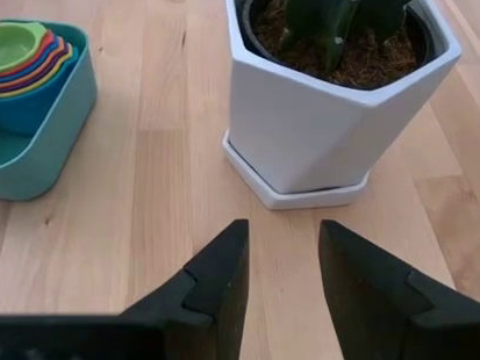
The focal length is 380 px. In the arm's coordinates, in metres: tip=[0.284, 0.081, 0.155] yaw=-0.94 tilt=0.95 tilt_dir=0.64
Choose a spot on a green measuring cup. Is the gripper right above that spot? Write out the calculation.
Green measuring cup: pixel (2, 43)
Where the gripper would land: (270, 338)
Gap right in the image ≈ -0.213 m
Gap up in the image ≈ 0.202 m
Image right, in the arm's axes = (cos(yaw), sin(yaw)) = (cos(-0.94), sin(-0.94)) = (0.590, -0.808)
Image up, in the arm's axes = (-sin(yaw), cos(yaw)) = (0.808, 0.590)
Move = gap right * image right + gap up * image up = -0.213 * (0.590, -0.808) + 0.202 * (0.808, 0.590) = (0.038, 0.291) m
Goal = tip + move = (0.284, 0.081) + (0.038, 0.291) = (0.322, 0.372) m
Distance to move = sqrt(0.038^2 + 0.291^2) = 0.293 m
Lined up (within 0.02 m)? 0.293 >= 0.02, so no
